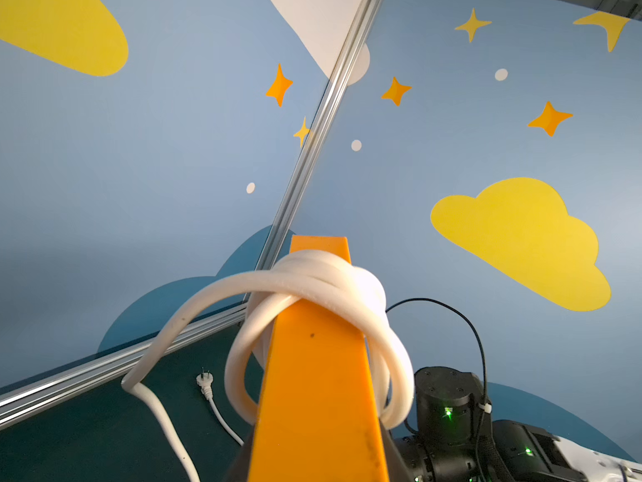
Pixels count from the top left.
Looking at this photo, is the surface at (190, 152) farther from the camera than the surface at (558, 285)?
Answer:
No
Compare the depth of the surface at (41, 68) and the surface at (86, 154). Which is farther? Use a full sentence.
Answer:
Checking the surface at (41, 68) against the surface at (86, 154), the farther from the camera turns out to be the surface at (86, 154).
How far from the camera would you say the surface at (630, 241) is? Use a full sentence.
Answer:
The surface at (630, 241) is at a depth of 515 mm.
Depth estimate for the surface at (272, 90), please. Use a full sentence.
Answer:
The camera sees the surface at (272, 90) at a depth of 523 mm.
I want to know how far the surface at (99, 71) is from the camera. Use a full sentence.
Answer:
In this image, the depth of the surface at (99, 71) is roughly 303 mm.
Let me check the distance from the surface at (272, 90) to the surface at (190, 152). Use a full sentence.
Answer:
From the surface at (272, 90) to the surface at (190, 152) it is 189 mm.
